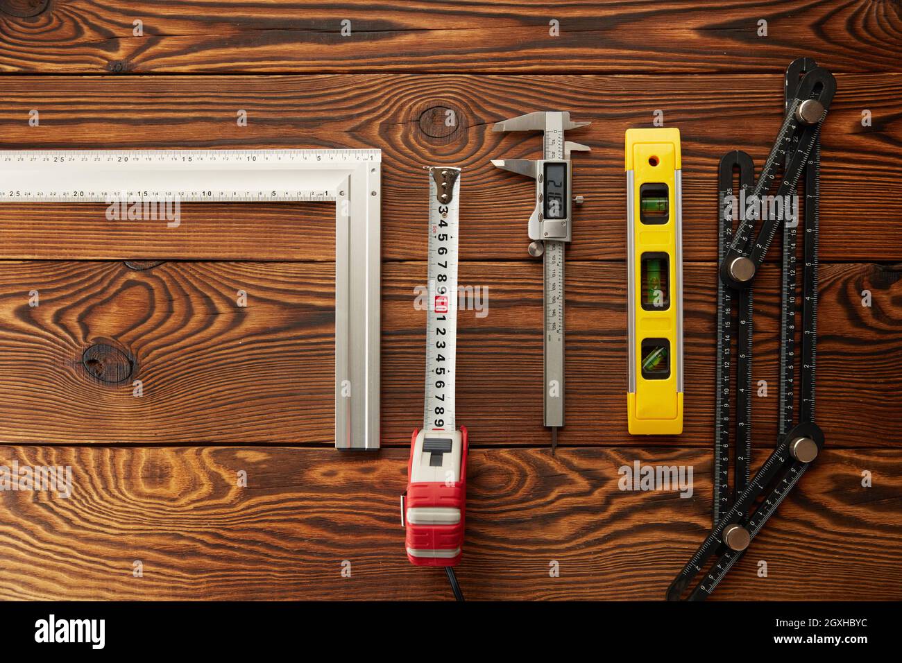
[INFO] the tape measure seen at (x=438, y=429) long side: 31.9 cm
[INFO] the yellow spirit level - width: 4.0 cm
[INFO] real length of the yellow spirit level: 23.3 cm
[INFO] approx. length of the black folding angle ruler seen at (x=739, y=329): 42.8 cm
